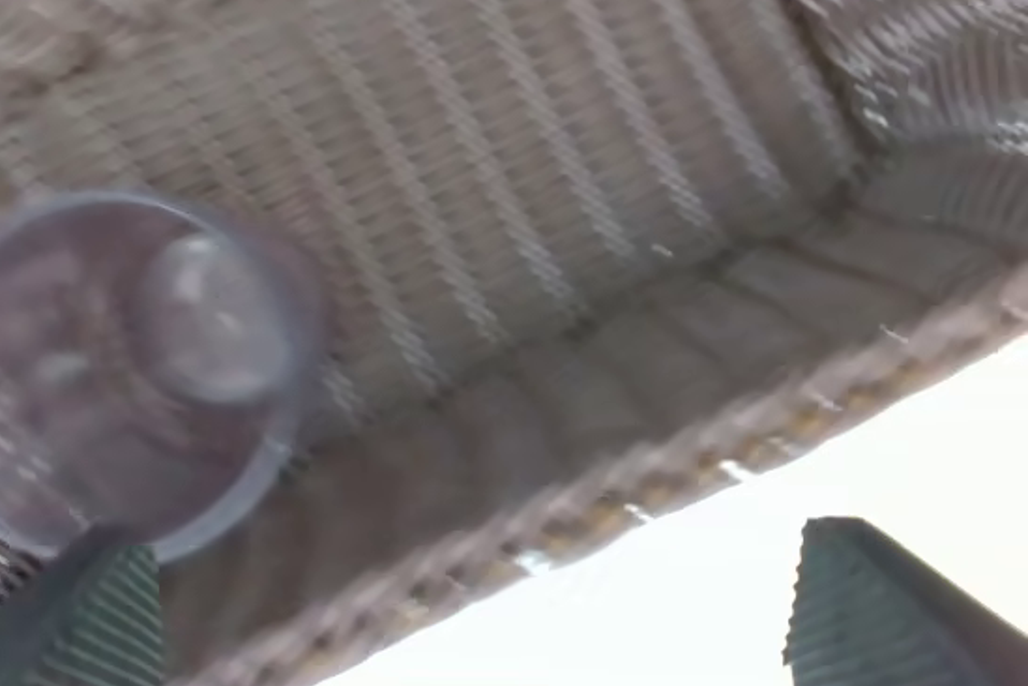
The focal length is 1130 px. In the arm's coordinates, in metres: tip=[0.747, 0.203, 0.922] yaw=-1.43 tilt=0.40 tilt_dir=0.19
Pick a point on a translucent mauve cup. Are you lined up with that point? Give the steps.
Translucent mauve cup: at (109, 368)
Going straight down, the gripper lands at: (464, 399)
Error right in the image ~ -0.093 m
Error up in the image ~ 0.008 m
Image right, in the arm's axes = (cos(yaw), sin(yaw)) = (cos(-1.43), sin(-1.43)) = (0.140, -0.990)
Image up, in the arm's axes = (-sin(yaw), cos(yaw)) = (0.990, 0.140)
Move = error right * image right + error up * image up = -0.093 * (0.140, -0.990) + 0.008 * (0.990, 0.140) = (-0.005, 0.093) m
Goal = tip + move = (0.747, 0.203) + (-0.005, 0.093) = (0.742, 0.296) m
Length of the move = sqrt((-0.005)**2 + 0.093**2) = 0.093 m
Lined up (within 0.02 m)? 0.093 >= 0.02, so no
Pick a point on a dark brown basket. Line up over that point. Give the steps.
Dark brown basket: at (579, 145)
Going straight down, the gripper lands at: (464, 399)
Error right in the image ~ 0.032 m
Error up in the image ~ 0.066 m
Image right, in the arm's axes = (cos(yaw), sin(yaw)) = (cos(-1.43), sin(-1.43)) = (0.140, -0.990)
Image up, in the arm's axes = (-sin(yaw), cos(yaw)) = (0.990, 0.140)
Move = error right * image right + error up * image up = 0.032 * (0.140, -0.990) + 0.066 * (0.990, 0.140) = (0.070, -0.022) m
Goal = tip + move = (0.747, 0.203) + (0.070, -0.022) = (0.817, 0.181) m
Length of the move = sqrt(0.070**2 + (-0.022)**2) = 0.073 m
Lined up before moving (within 0.02 m)? 0.073 >= 0.02, so no
